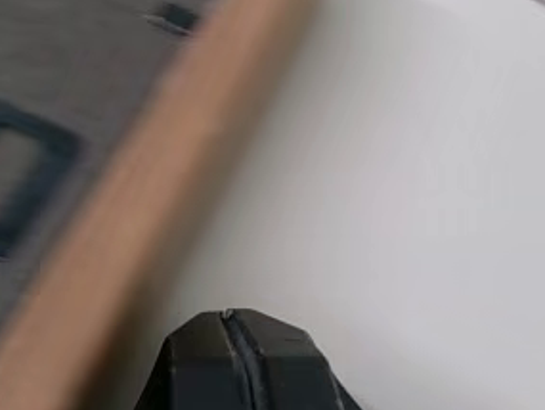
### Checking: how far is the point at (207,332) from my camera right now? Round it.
8 cm

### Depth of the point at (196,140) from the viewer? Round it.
10 cm

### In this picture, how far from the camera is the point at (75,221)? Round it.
9 cm

